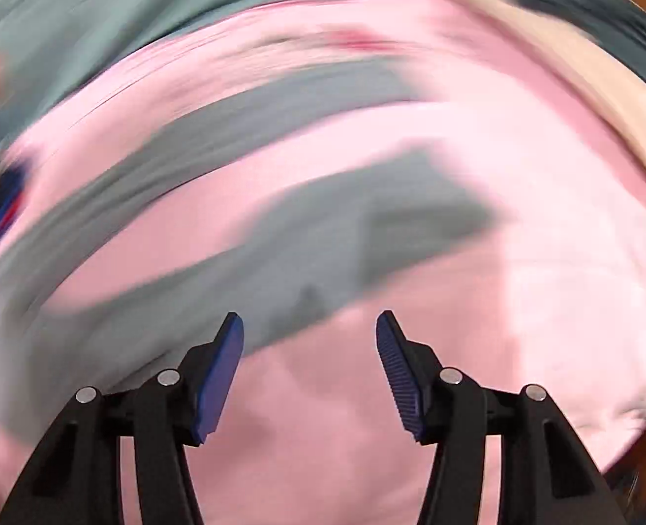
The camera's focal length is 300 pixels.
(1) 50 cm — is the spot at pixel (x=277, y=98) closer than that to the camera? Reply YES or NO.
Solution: YES
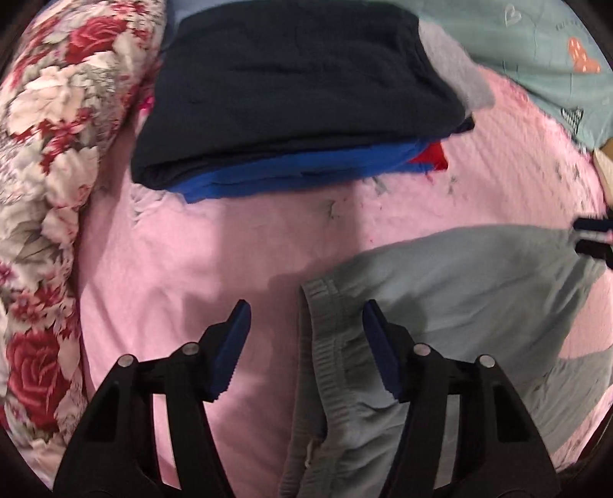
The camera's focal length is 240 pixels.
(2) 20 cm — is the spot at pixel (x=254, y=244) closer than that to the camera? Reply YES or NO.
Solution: YES
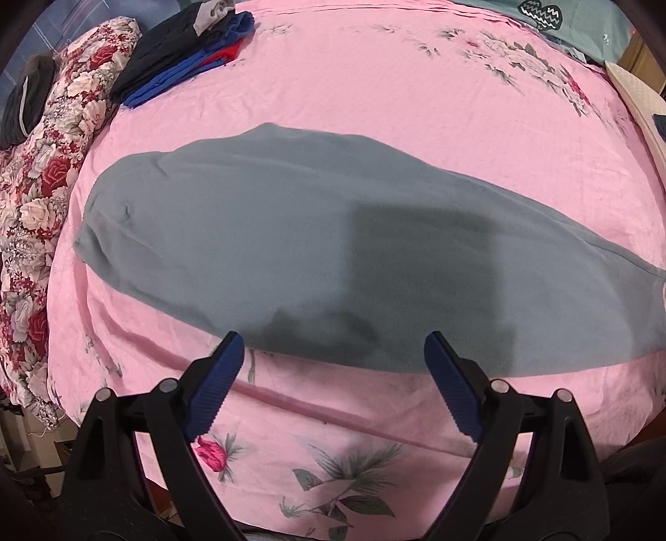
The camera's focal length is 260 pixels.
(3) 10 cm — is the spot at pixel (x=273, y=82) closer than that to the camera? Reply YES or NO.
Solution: NO
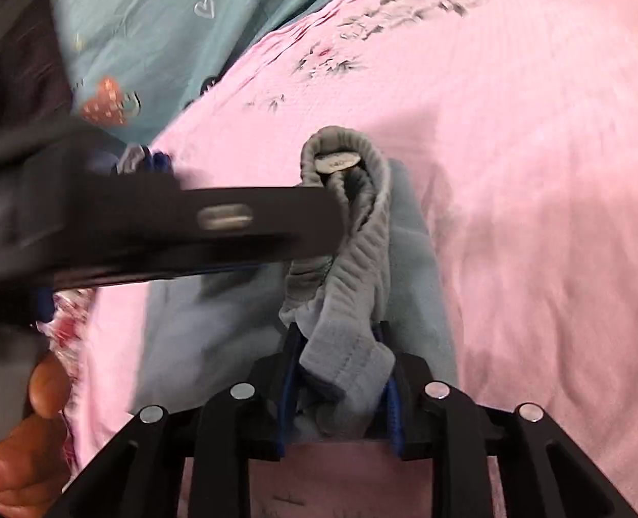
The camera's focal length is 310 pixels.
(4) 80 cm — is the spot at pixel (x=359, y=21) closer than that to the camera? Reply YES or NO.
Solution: YES
